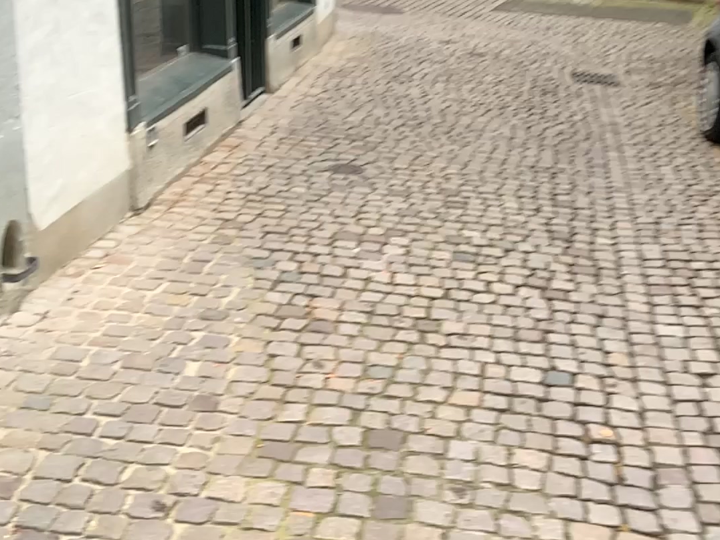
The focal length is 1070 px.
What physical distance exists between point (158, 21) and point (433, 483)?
282 centimetres

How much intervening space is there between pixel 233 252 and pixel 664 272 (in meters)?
1.72

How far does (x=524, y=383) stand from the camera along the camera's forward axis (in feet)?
10.9

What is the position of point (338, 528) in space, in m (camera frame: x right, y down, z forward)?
(-0.05, 0.61, 2.57)

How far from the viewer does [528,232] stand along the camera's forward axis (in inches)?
184

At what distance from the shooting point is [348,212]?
4.80 metres

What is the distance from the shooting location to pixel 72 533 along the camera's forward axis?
2.51 m

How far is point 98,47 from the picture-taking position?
3.98 meters

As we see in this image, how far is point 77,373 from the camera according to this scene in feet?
10.6

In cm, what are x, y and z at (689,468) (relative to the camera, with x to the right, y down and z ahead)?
(88, 53, 287)

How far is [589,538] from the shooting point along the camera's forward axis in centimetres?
256

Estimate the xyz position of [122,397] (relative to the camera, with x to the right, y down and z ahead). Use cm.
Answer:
(-67, 36, 312)

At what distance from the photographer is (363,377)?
3299mm

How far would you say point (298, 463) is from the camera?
2.84 meters
